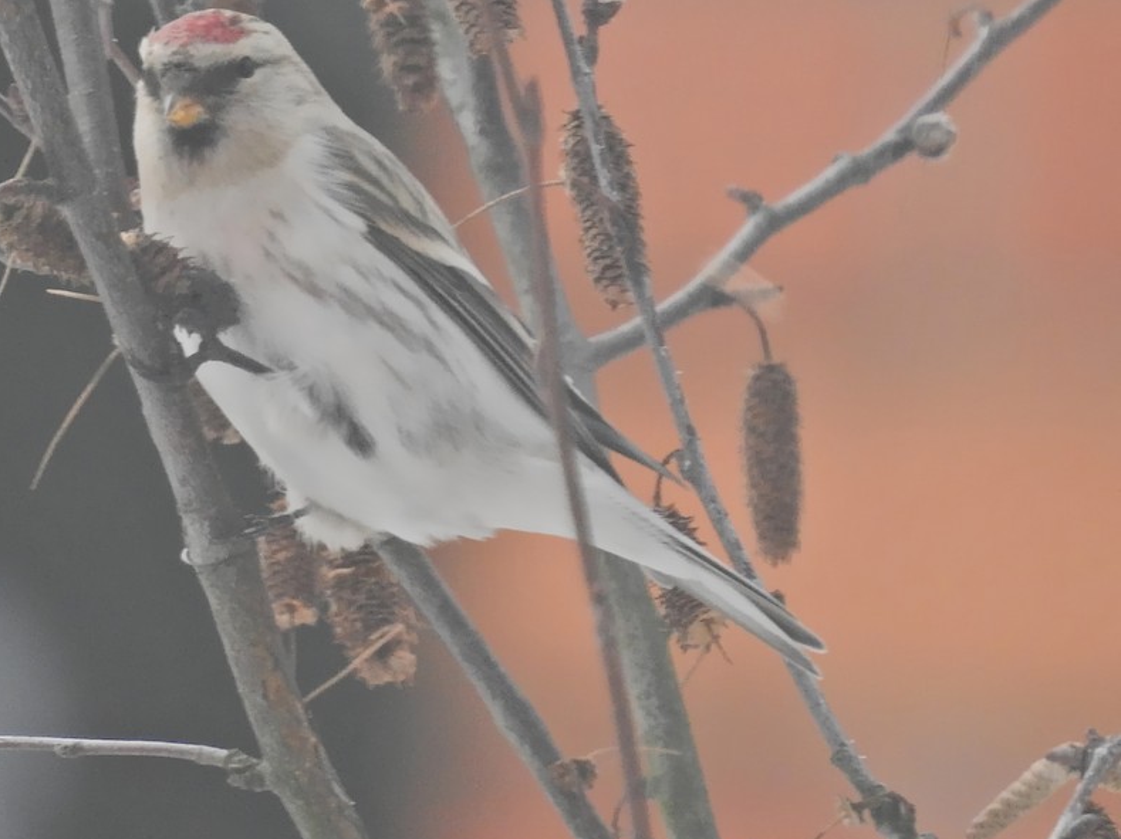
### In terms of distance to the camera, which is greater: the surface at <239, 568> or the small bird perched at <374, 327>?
Ranking the surface at <239, 568> and the small bird perched at <374, 327> by depth, the farther comes out as the small bird perched at <374, 327>.

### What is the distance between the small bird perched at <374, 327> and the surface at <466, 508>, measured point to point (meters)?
Measured point to point, the small bird perched at <374, 327> and the surface at <466, 508> are 0.030 meters apart.

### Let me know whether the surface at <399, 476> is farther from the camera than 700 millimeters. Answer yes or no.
No.

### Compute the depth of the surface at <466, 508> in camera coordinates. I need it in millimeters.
From the lens, the surface at <466, 508> is about 416 millimeters away.

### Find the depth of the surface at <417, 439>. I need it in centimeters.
The surface at <417, 439> sits 41.1 centimeters from the camera.

